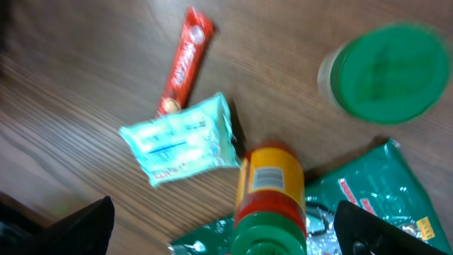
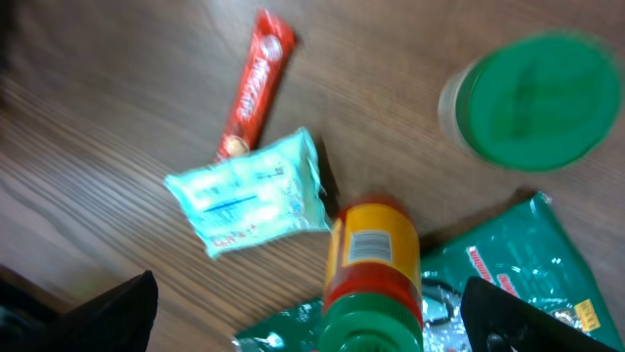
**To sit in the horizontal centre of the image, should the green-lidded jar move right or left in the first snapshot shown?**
left

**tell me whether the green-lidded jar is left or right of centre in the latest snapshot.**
right

